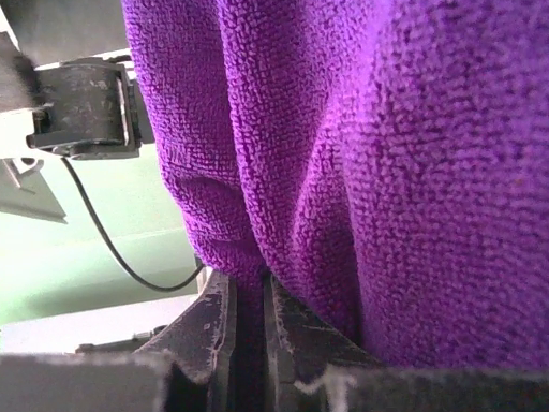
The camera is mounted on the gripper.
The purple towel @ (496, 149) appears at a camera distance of 2.4 inches.
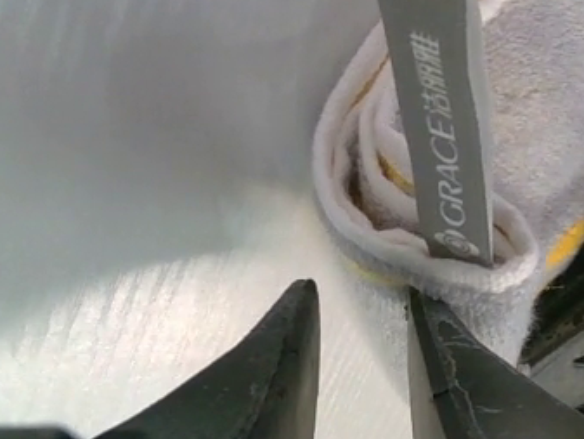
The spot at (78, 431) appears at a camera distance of 6.1 inches.
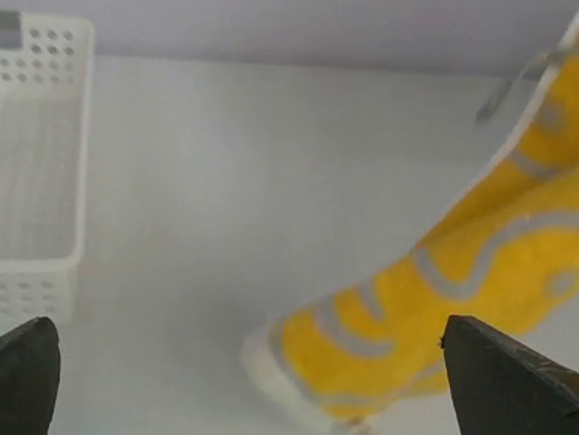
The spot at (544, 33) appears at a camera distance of 31.4 inches.
